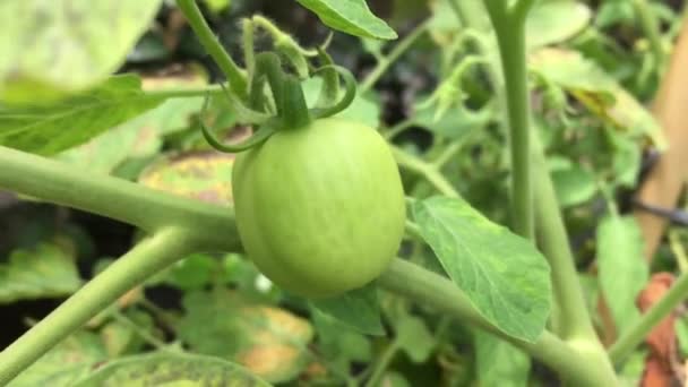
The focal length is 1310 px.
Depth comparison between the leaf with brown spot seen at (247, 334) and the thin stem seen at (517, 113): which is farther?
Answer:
leaf with brown spot
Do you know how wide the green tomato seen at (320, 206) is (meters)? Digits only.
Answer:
0.040
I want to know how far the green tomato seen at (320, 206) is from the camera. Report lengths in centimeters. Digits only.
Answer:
29.8
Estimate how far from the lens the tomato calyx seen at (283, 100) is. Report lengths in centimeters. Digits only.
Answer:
30.2
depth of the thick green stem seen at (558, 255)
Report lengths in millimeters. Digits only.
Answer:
416
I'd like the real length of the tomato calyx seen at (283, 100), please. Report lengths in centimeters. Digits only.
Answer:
3.7
